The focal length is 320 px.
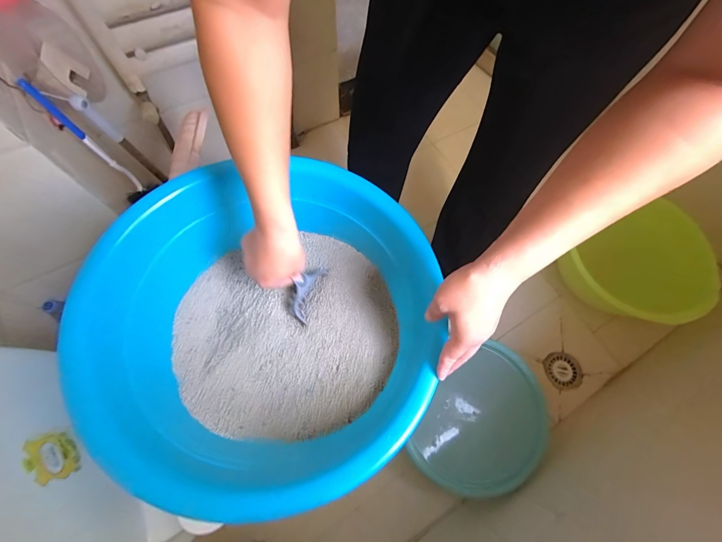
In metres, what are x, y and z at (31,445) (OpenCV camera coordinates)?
(-0.397, 0.210, 0.395)

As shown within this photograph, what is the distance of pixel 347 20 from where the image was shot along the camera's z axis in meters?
1.552

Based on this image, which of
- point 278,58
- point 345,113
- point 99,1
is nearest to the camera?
point 278,58

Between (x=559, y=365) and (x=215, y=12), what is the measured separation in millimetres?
1171

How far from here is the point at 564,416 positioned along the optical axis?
939mm

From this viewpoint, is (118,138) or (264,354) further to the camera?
(118,138)

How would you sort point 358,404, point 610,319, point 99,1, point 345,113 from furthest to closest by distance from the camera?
point 345,113
point 610,319
point 99,1
point 358,404

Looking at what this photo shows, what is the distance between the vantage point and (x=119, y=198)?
32.46 inches

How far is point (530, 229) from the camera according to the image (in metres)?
0.295

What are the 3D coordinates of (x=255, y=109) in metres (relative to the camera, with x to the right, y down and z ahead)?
(-0.105, -0.160, 0.324)

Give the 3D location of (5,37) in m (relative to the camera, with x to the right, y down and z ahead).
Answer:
(-0.637, -0.418, 0.595)

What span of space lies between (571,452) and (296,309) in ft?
2.761

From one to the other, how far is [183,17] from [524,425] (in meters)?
1.297

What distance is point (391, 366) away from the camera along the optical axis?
0.474 m

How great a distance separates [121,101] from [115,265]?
696 millimetres

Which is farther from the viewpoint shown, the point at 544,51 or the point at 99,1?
the point at 99,1

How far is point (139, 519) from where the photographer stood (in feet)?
1.618

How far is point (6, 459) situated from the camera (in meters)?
0.402

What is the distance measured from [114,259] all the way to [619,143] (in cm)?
57.1

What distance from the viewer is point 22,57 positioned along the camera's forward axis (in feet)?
2.063

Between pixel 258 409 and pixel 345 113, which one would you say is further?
pixel 345 113

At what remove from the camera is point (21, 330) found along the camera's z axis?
797mm

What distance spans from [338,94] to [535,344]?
1165 millimetres
